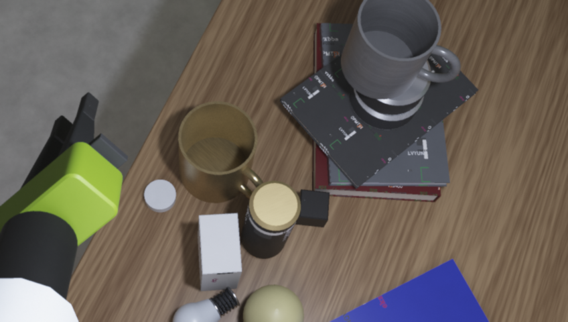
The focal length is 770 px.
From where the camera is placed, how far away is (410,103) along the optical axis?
0.86 m

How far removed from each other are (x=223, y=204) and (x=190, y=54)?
1051mm

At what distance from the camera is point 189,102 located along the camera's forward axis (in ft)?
3.13

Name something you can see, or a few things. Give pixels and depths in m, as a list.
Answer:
- can [270, 219]: 0.774 m
- bulb [207, 308]: 0.832 m
- mug [396, 39]: 0.876 m

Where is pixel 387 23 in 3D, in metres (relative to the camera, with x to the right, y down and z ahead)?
(0.116, -0.154, 0.860)

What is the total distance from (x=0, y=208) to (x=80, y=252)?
4.187ft

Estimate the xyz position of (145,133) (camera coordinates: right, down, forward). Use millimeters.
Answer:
(-327, -66, 1817)

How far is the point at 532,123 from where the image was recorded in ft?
3.28

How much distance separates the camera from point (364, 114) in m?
0.90

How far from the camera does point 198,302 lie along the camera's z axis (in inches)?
33.11

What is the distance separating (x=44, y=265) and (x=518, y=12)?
0.84 metres

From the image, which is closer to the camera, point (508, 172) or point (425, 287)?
point (425, 287)

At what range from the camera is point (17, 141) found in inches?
69.80

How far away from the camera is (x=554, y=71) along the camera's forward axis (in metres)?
1.03

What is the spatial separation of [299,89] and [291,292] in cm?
24.6

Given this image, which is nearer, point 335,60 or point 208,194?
point 208,194

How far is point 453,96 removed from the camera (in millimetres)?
944

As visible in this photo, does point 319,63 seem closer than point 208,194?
No
